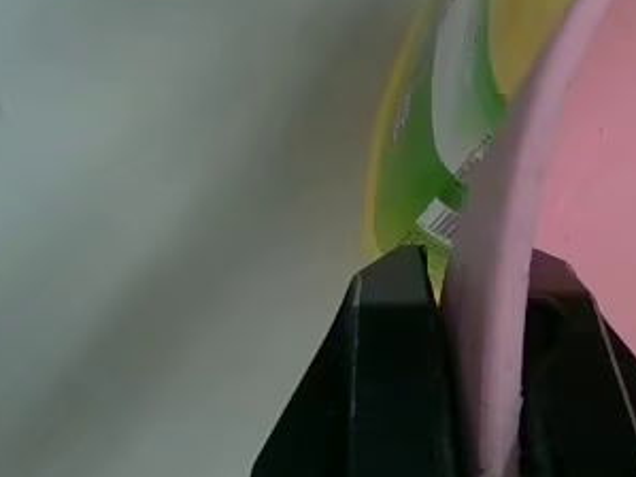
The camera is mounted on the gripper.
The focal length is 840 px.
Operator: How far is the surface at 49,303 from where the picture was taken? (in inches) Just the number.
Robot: 10.1
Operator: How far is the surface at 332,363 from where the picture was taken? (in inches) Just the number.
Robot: 2.8
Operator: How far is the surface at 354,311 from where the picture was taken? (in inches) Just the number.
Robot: 2.9
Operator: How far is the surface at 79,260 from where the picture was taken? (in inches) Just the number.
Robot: 10.3
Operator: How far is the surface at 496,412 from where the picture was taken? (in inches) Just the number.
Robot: 2.6
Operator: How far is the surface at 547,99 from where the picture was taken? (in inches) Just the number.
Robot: 2.7
